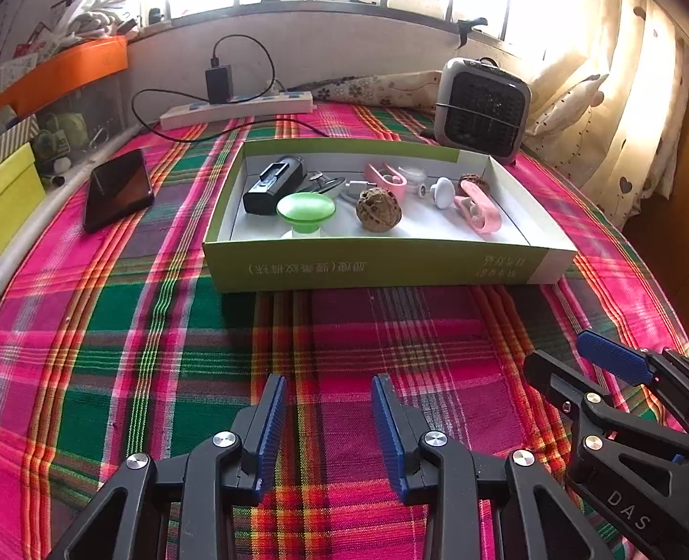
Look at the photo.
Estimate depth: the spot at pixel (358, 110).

46.2 cm

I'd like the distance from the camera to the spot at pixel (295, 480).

9.6 cm

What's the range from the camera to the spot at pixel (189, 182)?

24.8 cm

